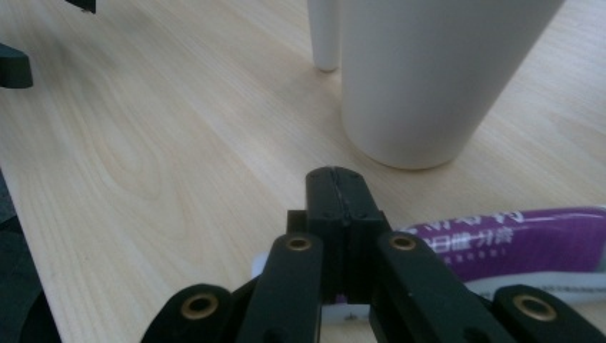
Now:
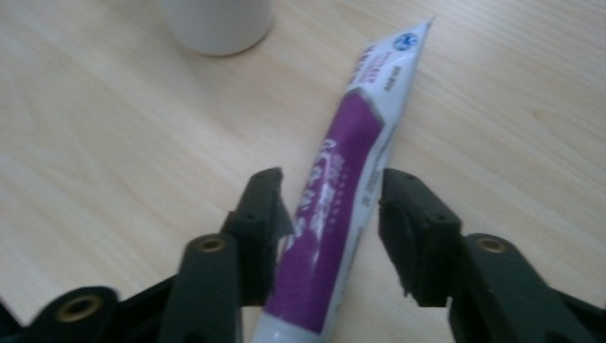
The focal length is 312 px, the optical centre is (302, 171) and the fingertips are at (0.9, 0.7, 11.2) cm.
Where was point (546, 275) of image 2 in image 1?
out of view
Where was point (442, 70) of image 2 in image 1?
out of view
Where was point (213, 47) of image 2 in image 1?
[388, 159]
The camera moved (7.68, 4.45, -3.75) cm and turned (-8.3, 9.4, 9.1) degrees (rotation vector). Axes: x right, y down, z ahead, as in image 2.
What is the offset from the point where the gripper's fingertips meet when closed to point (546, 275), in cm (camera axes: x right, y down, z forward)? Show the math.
In image 1: out of view, so can't triangulate
Depth by eye ≈ 15.0 cm
Right of the camera ≈ 11.9 cm
Down from the camera ≈ 5.1 cm
Offset = (right, down, depth) - fingertips = (11.9, 5.1, 15.0) - (0.9, 0.7, 11.2) = (11.0, 4.4, 3.8) cm
Would closing now pinch that exact spot? no
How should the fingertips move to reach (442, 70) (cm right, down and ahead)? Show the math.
In image 1: out of view, so can't triangulate
Depth by eye ≈ 19.7 cm
Right of the camera = (x - centre x) · depth / focal length = (442 - 302) · 19.7 / 312 = 8.8 cm
Down from the camera = (y - centre y) · depth / focal length = (70 - 171) · 19.7 / 312 = -6.4 cm
Offset = (right, down, depth) - fingertips = (8.8, -6.4, 19.7) - (0.9, 0.7, 11.2) = (7.9, -7.1, 8.5) cm
Would closing now pinch that exact spot? no
